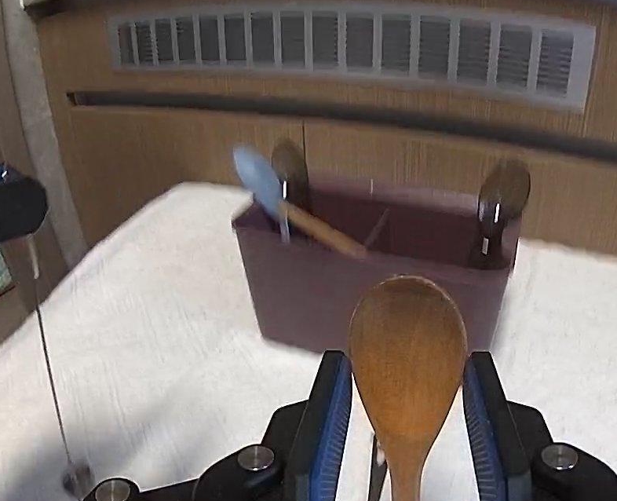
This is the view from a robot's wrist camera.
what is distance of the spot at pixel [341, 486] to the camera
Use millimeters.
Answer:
roughly 269 mm
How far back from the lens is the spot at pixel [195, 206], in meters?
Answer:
roughly 0.567 m
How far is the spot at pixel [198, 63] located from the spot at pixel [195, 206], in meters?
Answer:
roughly 0.170 m
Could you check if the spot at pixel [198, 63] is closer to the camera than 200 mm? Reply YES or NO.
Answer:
NO
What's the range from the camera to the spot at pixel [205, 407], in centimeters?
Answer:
roughly 32.9 cm
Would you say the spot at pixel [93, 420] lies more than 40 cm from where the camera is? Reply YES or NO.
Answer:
NO
